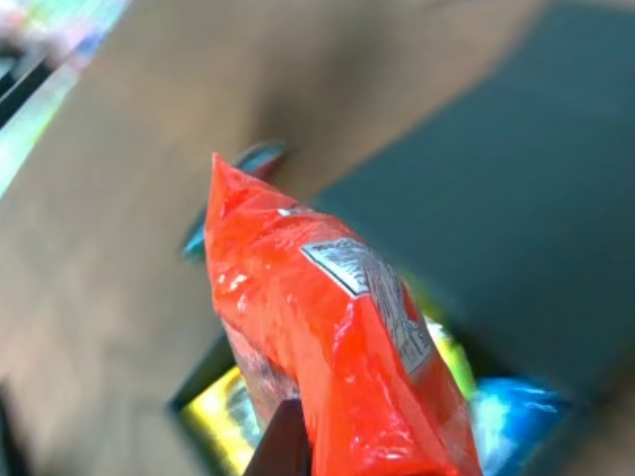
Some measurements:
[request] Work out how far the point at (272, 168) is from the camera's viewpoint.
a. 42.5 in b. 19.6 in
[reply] b. 19.6 in
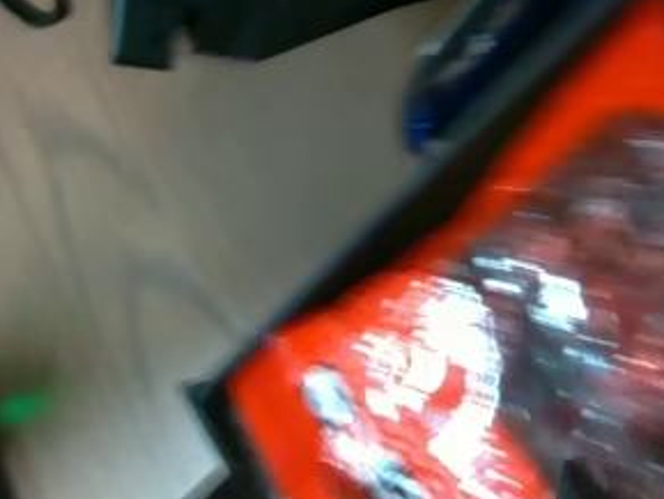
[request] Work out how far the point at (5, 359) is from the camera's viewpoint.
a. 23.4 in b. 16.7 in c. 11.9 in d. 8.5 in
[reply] b. 16.7 in
